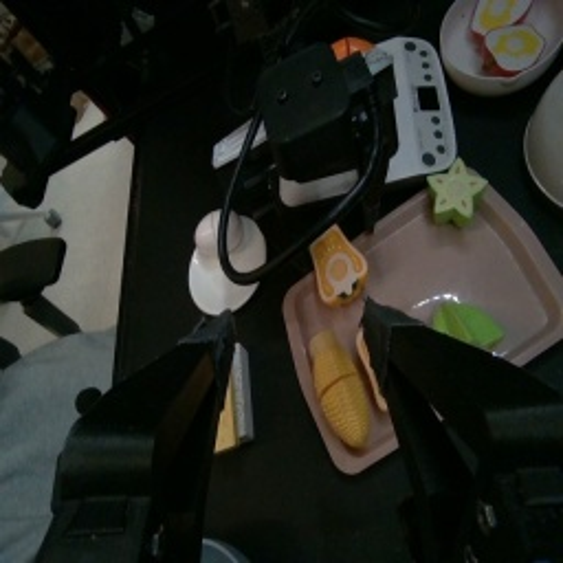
Not the pixel distance, the real one: how far is pixel (x=150, y=185) from pixel (x=454, y=308) in inches?
In the real scene, pixel (x=150, y=185) and pixel (x=454, y=308) are separated by 17.7 inches, point to point.
camera to pixel (x=102, y=509) distance pls
Give it in inches.
The distance between the lens and pixel (x=102, y=509) is 2.7 inches.
Judging by depth only, is pixel (x=150, y=185) nearer to the viewer than pixel (x=445, y=348)? (yes/no)
No
Compare the depth of pixel (x=454, y=308) and pixel (x=62, y=205); which is closer to the camera?
In this photo, of pixel (x=454, y=308) and pixel (x=62, y=205), the one closer to the camera is pixel (x=454, y=308).
Find the depth of pixel (x=108, y=471). Give it in inches.
Pixel (x=108, y=471) has a depth from the camera of 2.7 inches.
Distance of pixel (x=458, y=60) from the lens in inches?
Seen from the camera, pixel (x=458, y=60) lies at a depth of 14.7 inches.
